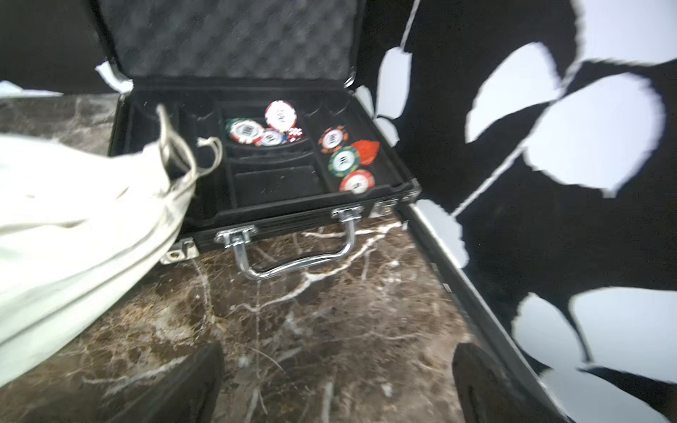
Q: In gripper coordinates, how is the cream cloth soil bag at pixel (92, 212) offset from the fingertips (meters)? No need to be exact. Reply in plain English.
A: That's 0.12 m to the left, 0.04 m up and 0.04 m forward.
